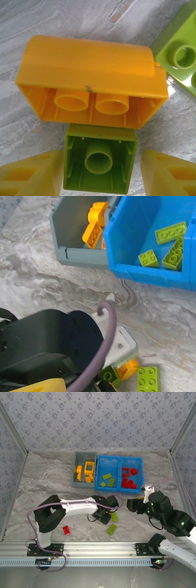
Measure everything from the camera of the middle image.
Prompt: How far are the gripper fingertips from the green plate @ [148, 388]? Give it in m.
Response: The fingertips are 0.245 meters from the green plate @ [148, 388].

